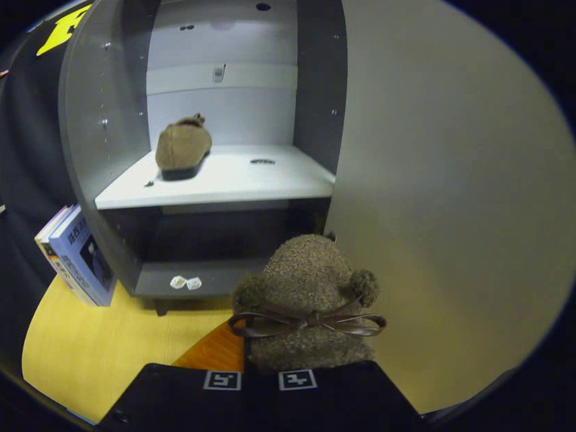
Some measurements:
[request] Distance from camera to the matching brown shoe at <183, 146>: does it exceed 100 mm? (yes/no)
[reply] Yes
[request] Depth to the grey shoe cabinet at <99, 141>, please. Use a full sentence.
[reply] The camera sees the grey shoe cabinet at <99, 141> at a depth of 211 mm.
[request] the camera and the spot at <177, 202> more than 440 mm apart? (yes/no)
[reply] No
